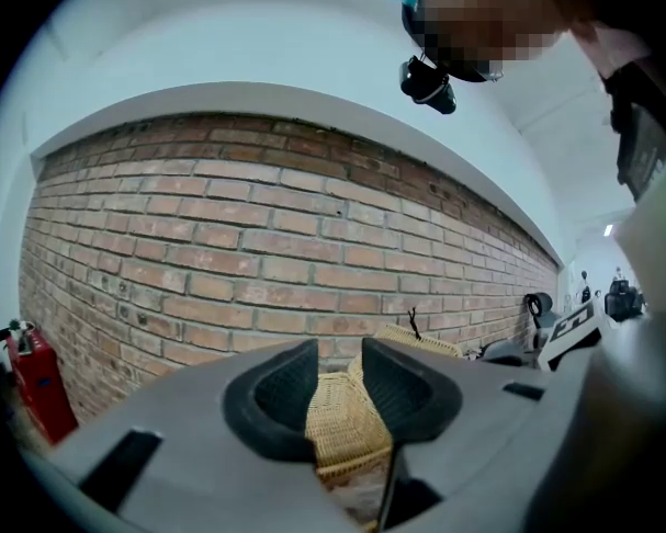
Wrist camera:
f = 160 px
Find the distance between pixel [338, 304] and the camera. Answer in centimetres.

Approximately 38.7 centimetres.

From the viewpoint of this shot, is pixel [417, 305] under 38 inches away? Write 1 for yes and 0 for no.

1

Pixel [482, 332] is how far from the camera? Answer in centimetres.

Depth: 52.8 centimetres.

